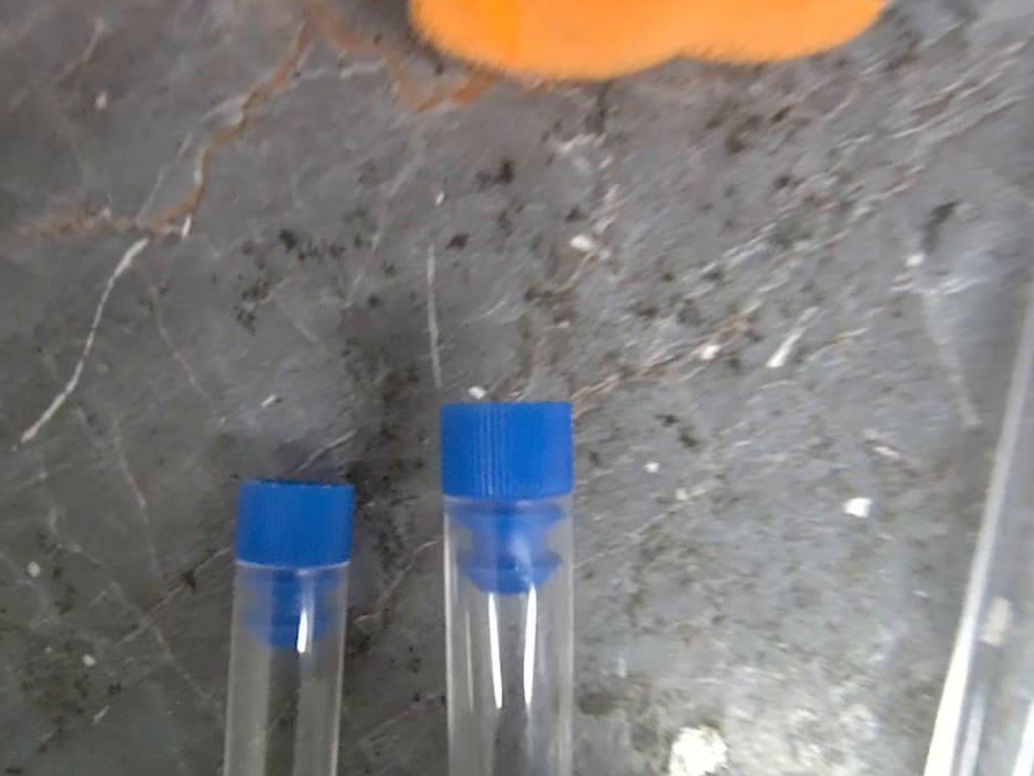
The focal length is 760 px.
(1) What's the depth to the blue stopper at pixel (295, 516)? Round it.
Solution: 0.10 m
